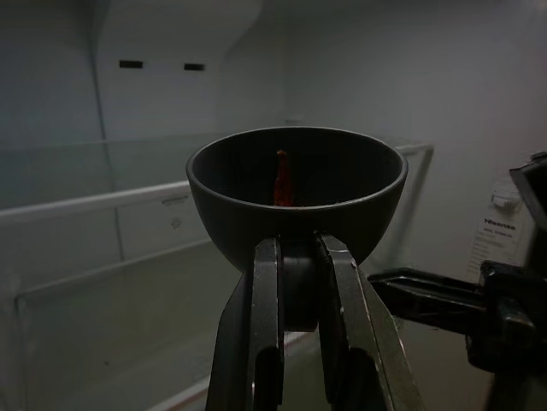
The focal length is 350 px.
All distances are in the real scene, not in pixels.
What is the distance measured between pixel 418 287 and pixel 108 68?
0.411m

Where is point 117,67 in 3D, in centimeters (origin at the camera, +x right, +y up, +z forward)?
(-19.1, 16.5, 41.8)

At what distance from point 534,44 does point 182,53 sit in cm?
38.9

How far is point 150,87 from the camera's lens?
44.9cm

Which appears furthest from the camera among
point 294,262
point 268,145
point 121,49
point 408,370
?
point 121,49

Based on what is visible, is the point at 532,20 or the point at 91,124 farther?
the point at 91,124

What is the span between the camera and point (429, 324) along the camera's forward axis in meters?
0.198

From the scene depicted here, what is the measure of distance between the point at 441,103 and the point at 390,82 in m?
0.074

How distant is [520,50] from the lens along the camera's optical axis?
0.327m

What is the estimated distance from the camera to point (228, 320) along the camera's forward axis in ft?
0.247

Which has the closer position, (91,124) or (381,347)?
(381,347)

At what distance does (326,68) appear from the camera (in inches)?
20.03

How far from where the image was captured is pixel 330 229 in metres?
0.108

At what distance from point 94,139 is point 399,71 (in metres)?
0.384

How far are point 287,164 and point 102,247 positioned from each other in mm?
374

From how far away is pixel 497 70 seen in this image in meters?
0.345

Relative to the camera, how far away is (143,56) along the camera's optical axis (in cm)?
42.9

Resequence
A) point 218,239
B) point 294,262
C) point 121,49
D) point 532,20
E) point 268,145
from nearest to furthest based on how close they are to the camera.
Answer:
point 294,262 → point 218,239 → point 268,145 → point 532,20 → point 121,49

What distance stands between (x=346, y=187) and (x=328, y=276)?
0.097 metres

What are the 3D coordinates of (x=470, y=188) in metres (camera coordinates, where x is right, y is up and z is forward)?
(0.218, 0.016, 0.385)

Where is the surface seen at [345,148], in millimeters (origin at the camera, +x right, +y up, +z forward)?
(34, 27, 169)

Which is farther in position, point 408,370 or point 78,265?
point 78,265

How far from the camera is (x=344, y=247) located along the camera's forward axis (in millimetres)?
91
